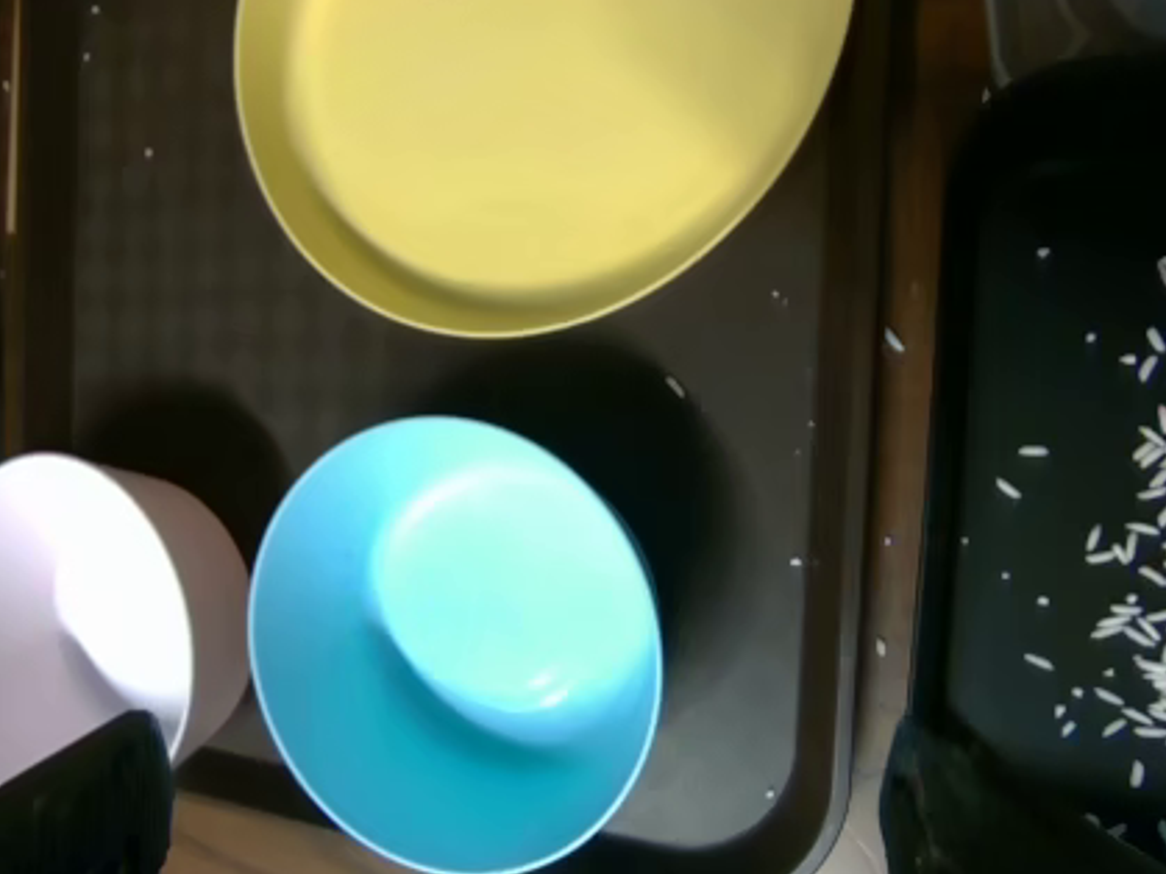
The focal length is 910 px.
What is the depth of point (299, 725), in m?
0.256
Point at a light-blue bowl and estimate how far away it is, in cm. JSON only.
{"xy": [452, 588], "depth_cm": 28.0}
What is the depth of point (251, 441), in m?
0.312
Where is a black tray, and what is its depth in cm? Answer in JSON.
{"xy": [1100, 151], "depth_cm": 21.5}
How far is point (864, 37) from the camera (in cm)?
23.3
